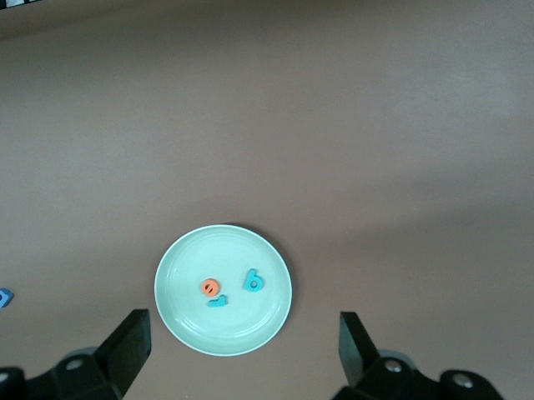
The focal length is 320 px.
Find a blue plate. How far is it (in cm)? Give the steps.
Pixel: (232, 322)
Opposite edges: (154, 290), (291, 290)
Apparent size = 291 - 154 = 137 px
Physical size ≈ 19.9 cm
Depth = focal length × physical size / apparent size = 320 × 19.9 / 137 = 46.5 cm
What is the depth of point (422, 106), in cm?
44.8
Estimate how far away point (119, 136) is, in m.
0.47
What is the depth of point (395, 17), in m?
0.43
